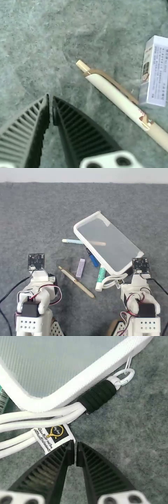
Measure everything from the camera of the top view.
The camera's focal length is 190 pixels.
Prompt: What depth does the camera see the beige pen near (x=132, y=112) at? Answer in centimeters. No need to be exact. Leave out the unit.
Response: 16

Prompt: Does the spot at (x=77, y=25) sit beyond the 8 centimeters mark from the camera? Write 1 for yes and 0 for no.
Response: 1

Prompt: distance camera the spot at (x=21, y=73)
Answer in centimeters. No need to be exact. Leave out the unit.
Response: 16

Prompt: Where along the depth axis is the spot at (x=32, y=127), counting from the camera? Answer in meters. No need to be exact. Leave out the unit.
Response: 0.10

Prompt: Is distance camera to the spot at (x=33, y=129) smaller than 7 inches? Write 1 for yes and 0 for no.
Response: 1

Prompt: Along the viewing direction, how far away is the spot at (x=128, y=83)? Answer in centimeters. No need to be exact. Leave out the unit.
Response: 17

